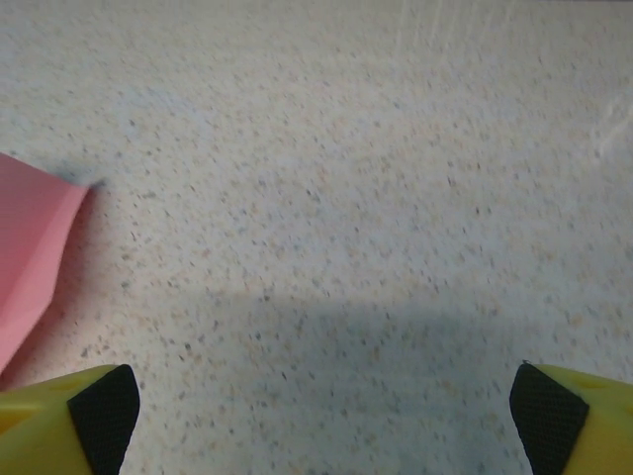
In the actual world, the surface at (396, 111) is how far from the surface at (434, 181) (millimeters)? Tell me briefly.
Around 71 millimeters, point to point.
Need to know the nearer one: the surface at (420, 235) or the surface at (321, 399). Tell me briefly.
The surface at (321, 399).
Identify whichever of the surface at (396, 111) and the surface at (436, 238) lies farther from the camera. Tell me briefly.
The surface at (396, 111), by depth.
Hey, which is nearer the camera, the surface at (533, 272) or the surface at (112, 102)? Tell me briefly.
Pretty sure it's the surface at (533, 272).
i need the depth for the surface at (434, 181)
[millimeters] Tell me briefly.
239 millimeters.
What's the straight distance from the surface at (321, 399) over to the surface at (533, 272) (millimeters)? Tell me briefly.
They're about 128 millimeters apart.
